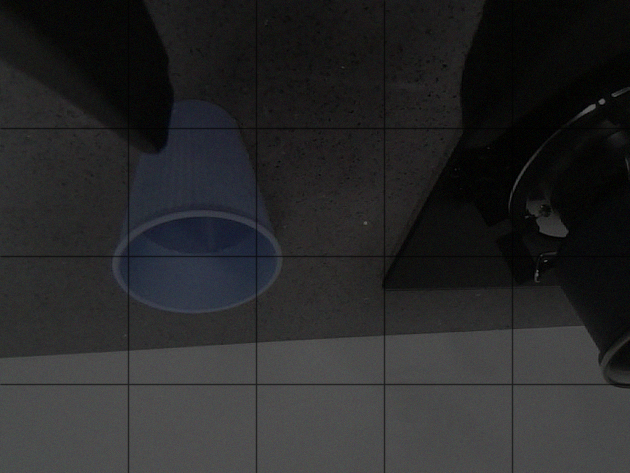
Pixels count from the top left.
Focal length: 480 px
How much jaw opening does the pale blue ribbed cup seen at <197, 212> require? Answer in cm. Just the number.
7.7
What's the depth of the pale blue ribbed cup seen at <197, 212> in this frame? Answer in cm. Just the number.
21.3
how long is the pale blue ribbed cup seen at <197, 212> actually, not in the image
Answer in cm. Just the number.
11.8
